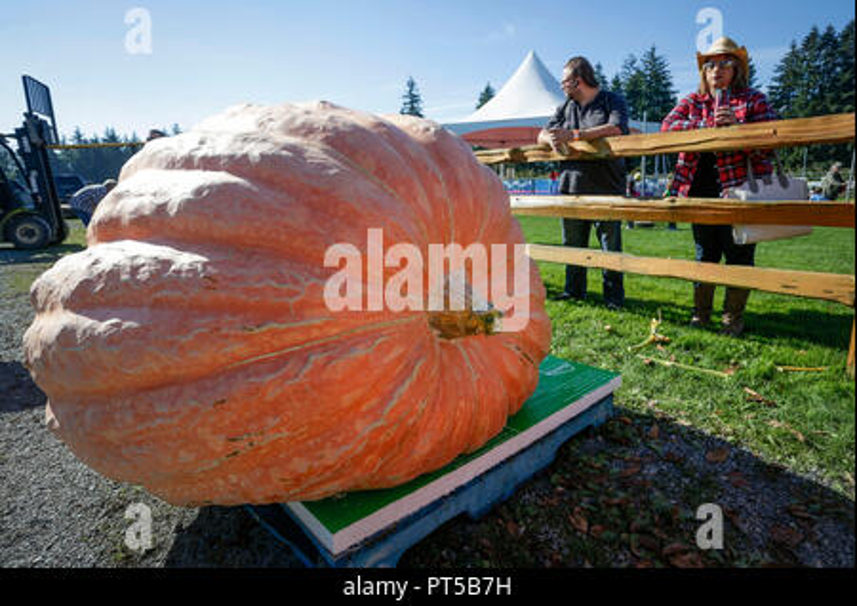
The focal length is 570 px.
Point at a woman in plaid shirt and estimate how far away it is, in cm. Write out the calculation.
Position in the image: (718, 168)
Edges: (722, 39), (722, 328)
Size in the image = 328 - 39 = 289 px
Actual size: about 162.8 cm
Depth = focal length * actual size / size in the image = 570 * 162.8 / 289 = 321.1 cm
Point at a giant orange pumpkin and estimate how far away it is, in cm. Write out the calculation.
Position in the image: (258, 321)
Edges: (29, 363), (532, 263)
Size in the image = sqrt((532 - 29)^2 + (363 - 263)^2) = 513 px
Actual size: about 142.1 cm
Depth = focal length * actual size / size in the image = 570 * 142.1 / 513 = 157.9 cm
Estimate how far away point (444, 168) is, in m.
1.88
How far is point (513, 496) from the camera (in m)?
2.10
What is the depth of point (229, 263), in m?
1.54
